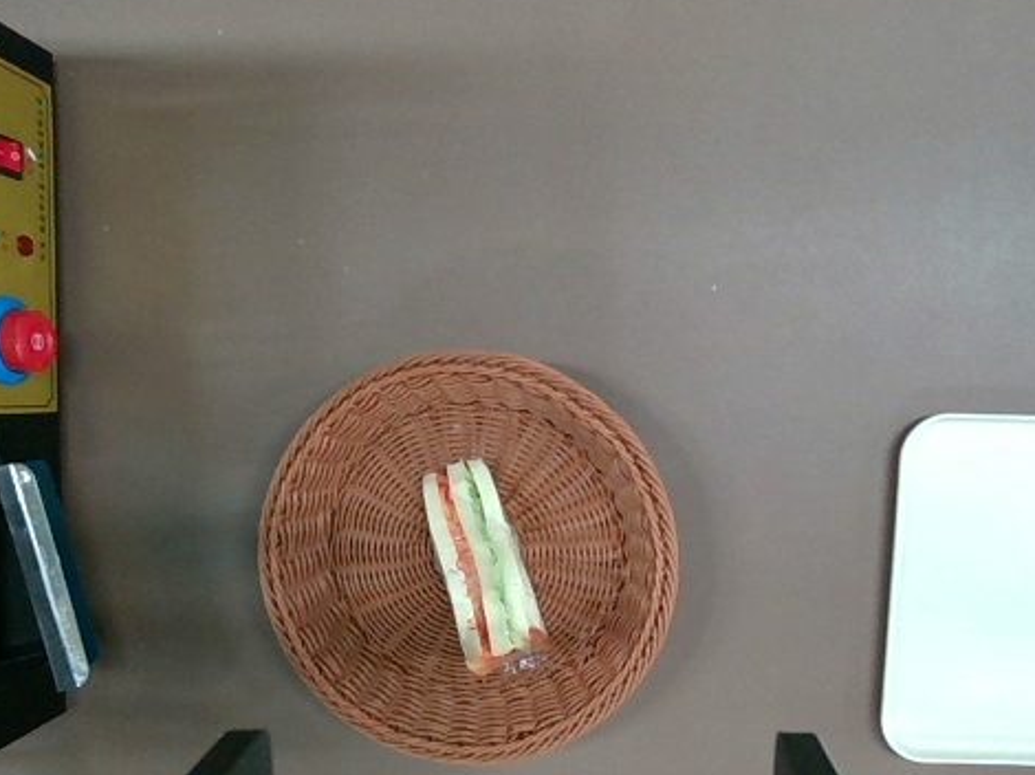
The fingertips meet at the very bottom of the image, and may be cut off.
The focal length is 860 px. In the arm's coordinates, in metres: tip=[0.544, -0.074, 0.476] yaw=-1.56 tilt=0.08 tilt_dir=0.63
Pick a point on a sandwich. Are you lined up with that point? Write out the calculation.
Sandwich: pixel (478, 566)
Spot straight below the gripper: (604, 481)
Offset right in the picture ≈ -0.079 m
Offset up in the picture ≈ -0.046 m
Picture right, in the arm's axes = (cos(yaw), sin(yaw)) = (cos(-1.56), sin(-1.56)) = (0.011, -1.000)
Picture up, in the arm's axes = (-sin(yaw), cos(yaw)) = (1.000, 0.011)
Move = offset right × picture right + offset up × picture up = -0.079 × (0.011, -1.000) + (-0.046) × (1.000, 0.011) = (-0.047, 0.078) m
New position = tip + move = (0.544, -0.074) + (-0.047, 0.078) = (0.497, 0.004) m
Distance to move = √((-0.047)² + 0.078²) = 0.091 m
Lined up (within 0.02 m)? 0.091 ≥ 0.02, so no
